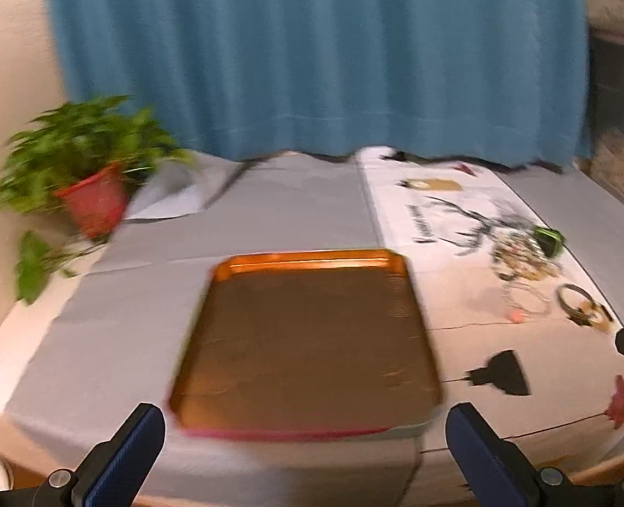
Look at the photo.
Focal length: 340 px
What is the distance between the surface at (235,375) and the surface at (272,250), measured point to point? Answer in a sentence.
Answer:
The actual distance between the surface at (235,375) and the surface at (272,250) is close to 21.9 centimetres.
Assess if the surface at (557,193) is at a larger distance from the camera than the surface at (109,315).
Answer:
yes
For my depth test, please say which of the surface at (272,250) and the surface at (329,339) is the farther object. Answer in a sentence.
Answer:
Of the surface at (272,250) and the surface at (329,339), the one with the larger depth is the surface at (272,250).
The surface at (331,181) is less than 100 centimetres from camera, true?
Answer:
yes
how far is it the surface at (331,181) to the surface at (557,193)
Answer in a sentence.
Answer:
The distance from the surface at (331,181) to the surface at (557,193) is 52.2 centimetres.
